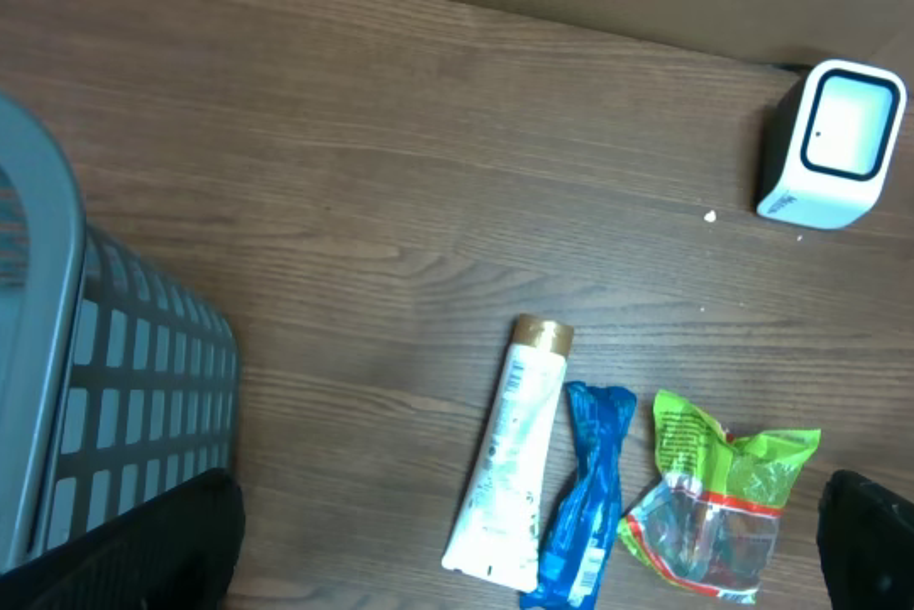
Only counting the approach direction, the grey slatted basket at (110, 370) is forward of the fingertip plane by 0.139 m.
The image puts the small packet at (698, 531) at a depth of 0.420 m.
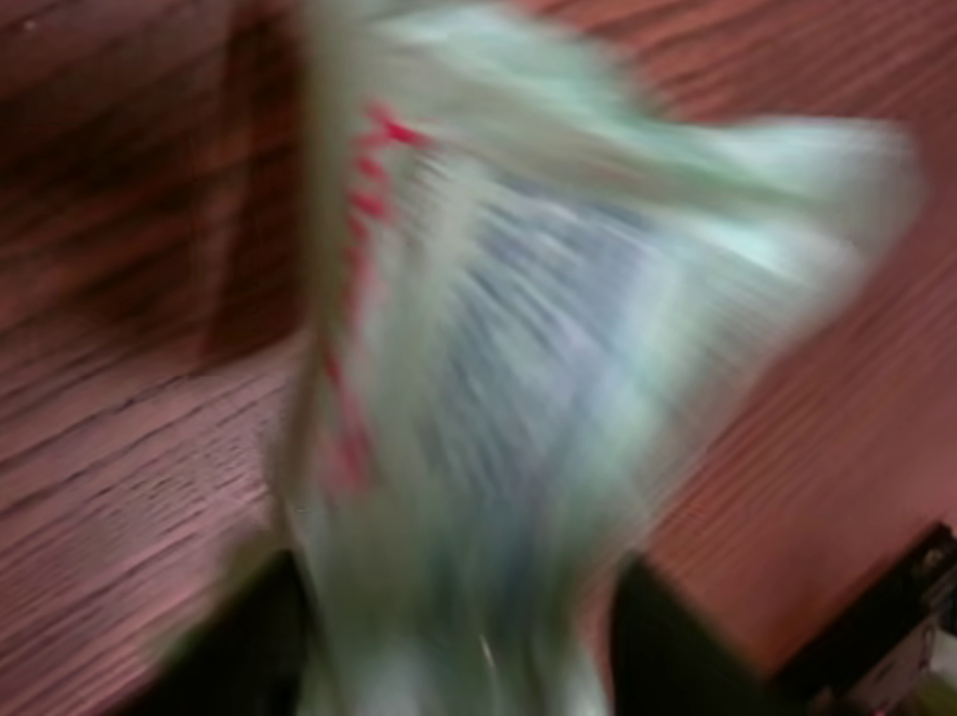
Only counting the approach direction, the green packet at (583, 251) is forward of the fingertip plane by 0.091 m.
